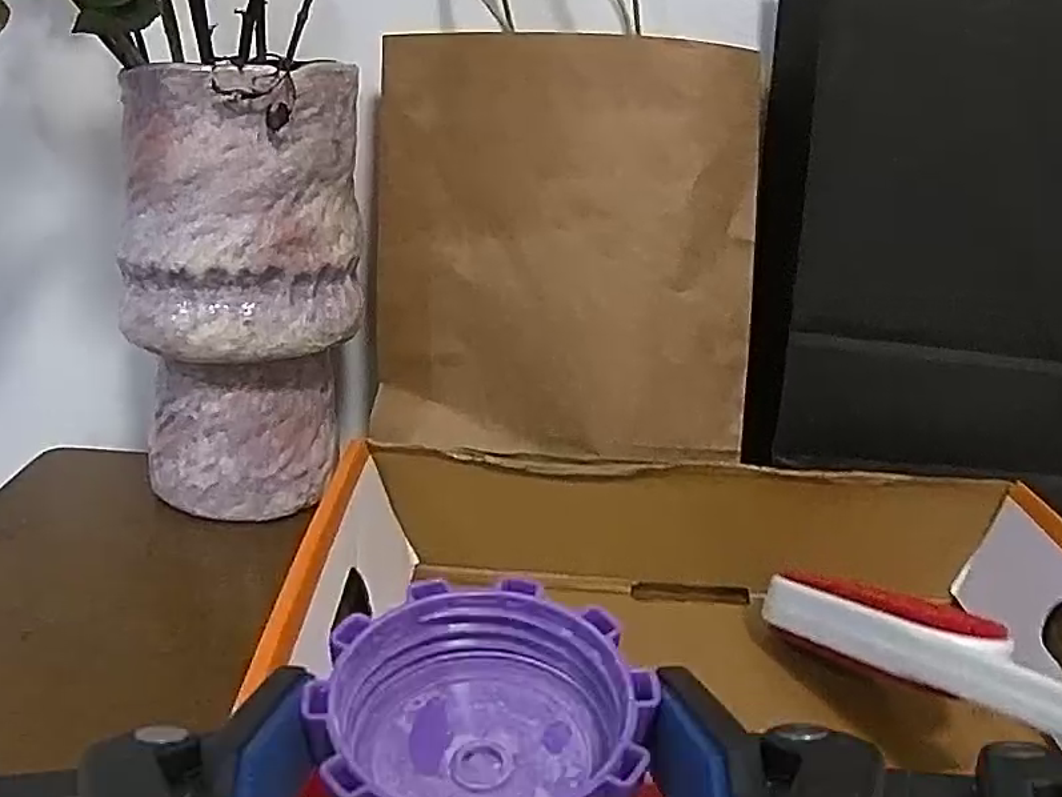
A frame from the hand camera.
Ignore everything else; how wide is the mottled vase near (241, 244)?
12 cm
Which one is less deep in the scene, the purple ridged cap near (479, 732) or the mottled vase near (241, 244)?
the purple ridged cap
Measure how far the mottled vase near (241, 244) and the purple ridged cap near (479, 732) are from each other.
35 cm
